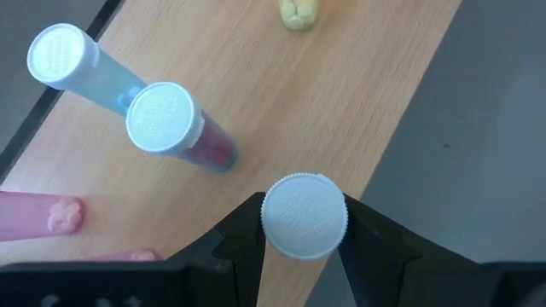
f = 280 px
Question: Which direction, left or right, is a sideways-moving arm going if it passes over the red-bodied bottle at [167, 124] before the white-capped bottle at [304, 215]?
Answer: right

Question: On a slide of this picture viewed from its printed side, which way from the white-capped bottle at [304, 215] is the red-bodied bottle at [167, 124], right or left?
Answer: left

